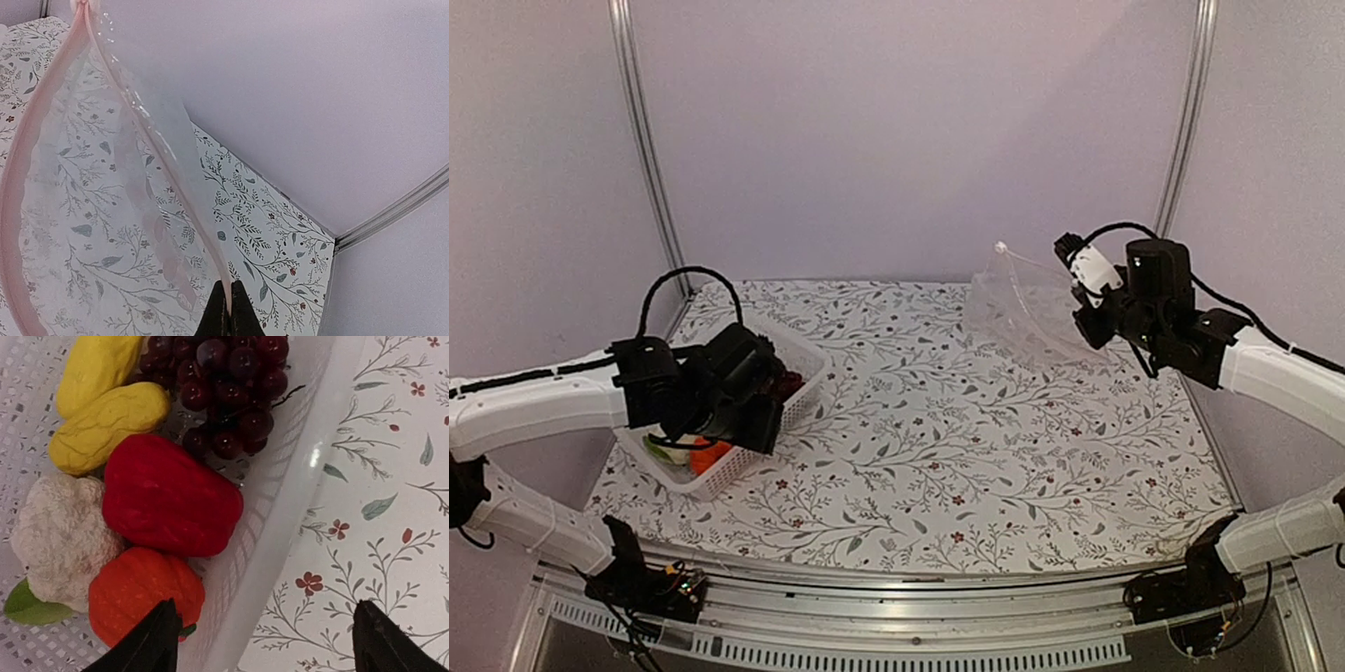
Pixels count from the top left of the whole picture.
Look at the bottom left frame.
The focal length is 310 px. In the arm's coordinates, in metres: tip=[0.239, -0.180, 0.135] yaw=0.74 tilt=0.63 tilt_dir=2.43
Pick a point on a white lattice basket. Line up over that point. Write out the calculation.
White lattice basket: pixel (330, 386)
Spot straight below the gripper: (281, 563)
Offset right in the image ≈ 0.041 m
Offset up in the image ≈ 0.137 m
Image right, in the arm's axes = (cos(yaw), sin(yaw)) = (cos(0.74), sin(0.74)) = (0.738, 0.674)
Image up, in the arm's axes = (-sin(yaw), cos(yaw)) = (-0.674, 0.738)
Move = offset right × image right + offset up × image up = 0.041 × (0.738, 0.674) + 0.137 × (-0.674, 0.738) = (-0.062, 0.129) m
Goal = tip + move = (0.239, -0.180) + (-0.062, 0.129) = (0.177, -0.051) m
Distance to move = √((-0.062)² + 0.129²) = 0.143 m
Lined up before moving (within 0.02 m)? 0.143 ≥ 0.02, so no
